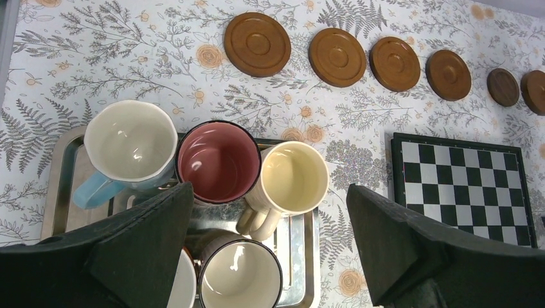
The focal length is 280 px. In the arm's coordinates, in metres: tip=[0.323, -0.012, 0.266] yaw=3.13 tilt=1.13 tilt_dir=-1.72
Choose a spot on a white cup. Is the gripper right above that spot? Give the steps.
White cup: at (240, 276)
Going straight down, the gripper lands at: (218, 210)
Error right in the picture ≈ 0.032 m
Error up in the picture ≈ -0.086 m
Picture right, in the arm's axes = (cos(yaw), sin(yaw)) = (cos(3.13), sin(3.13)) = (-1.000, 0.012)
Picture up, in the arm's axes = (-sin(yaw), cos(yaw)) = (-0.012, -1.000)
Move = error right × picture right + error up × picture up = 0.032 × (-1.000, 0.012) + (-0.086) × (-0.012, -1.000) = (-0.031, 0.086) m
Target = tip + move = (0.323, -0.012) + (-0.031, 0.086) = (0.292, 0.074) m
Distance to move = √((-0.031)² + 0.086²) = 0.091 m
Lined up (within 0.02 m)? 0.091 ≥ 0.02, so no
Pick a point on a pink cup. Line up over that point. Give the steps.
Pink cup: at (219, 162)
Going straight down, the gripper lands at: (218, 210)
Error right in the picture ≈ -0.003 m
Error up in the picture ≈ 0.068 m
Picture right, in the arm's axes = (cos(yaw), sin(yaw)) = (cos(3.13), sin(3.13)) = (-1.000, 0.012)
Picture up, in the arm's axes = (-sin(yaw), cos(yaw)) = (-0.012, -1.000)
Move = error right × picture right + error up × picture up = -0.003 × (-1.000, 0.012) + 0.068 × (-0.012, -1.000) = (0.002, -0.068) m
Target = tip + move = (0.323, -0.012) + (0.002, -0.068) = (0.325, -0.080) m
Distance to move = √(0.002² + (-0.068)²) = 0.068 m
Already lined up (within 0.02 m)? 0.068 ≥ 0.02, so no
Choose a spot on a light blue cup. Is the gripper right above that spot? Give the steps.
Light blue cup: at (130, 141)
Going straight down, the gripper lands at: (218, 210)
Error right in the picture ≈ -0.115 m
Error up in the picture ≈ 0.080 m
Picture right, in the arm's axes = (cos(yaw), sin(yaw)) = (cos(3.13), sin(3.13)) = (-1.000, 0.012)
Picture up, in the arm's axes = (-sin(yaw), cos(yaw)) = (-0.012, -1.000)
Move = error right × picture right + error up × picture up = -0.115 × (-1.000, 0.012) + 0.080 × (-0.012, -1.000) = (0.114, -0.081) m
Target = tip + move = (0.323, -0.012) + (0.114, -0.081) = (0.437, -0.093) m
Distance to move = √(0.114² + (-0.081)²) = 0.140 m
Lined up (within 0.02 m)? 0.140 ≥ 0.02, so no
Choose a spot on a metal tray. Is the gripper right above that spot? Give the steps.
Metal tray: at (308, 256)
Going straight down, the gripper lands at: (218, 210)
Error right in the picture ≈ 0.136 m
Error up in the picture ≈ -0.065 m
Picture right, in the arm's axes = (cos(yaw), sin(yaw)) = (cos(3.13), sin(3.13)) = (-1.000, 0.012)
Picture up, in the arm's axes = (-sin(yaw), cos(yaw)) = (-0.012, -1.000)
Move = error right × picture right + error up × picture up = 0.136 × (-1.000, 0.012) + (-0.065) × (-0.012, -1.000) = (-0.135, 0.067) m
Target = tip + move = (0.323, -0.012) + (-0.135, 0.067) = (0.188, 0.055) m
Distance to move = √((-0.135)² + 0.067²) = 0.151 m
Lined up (within 0.02 m)? 0.151 ≥ 0.02, so no
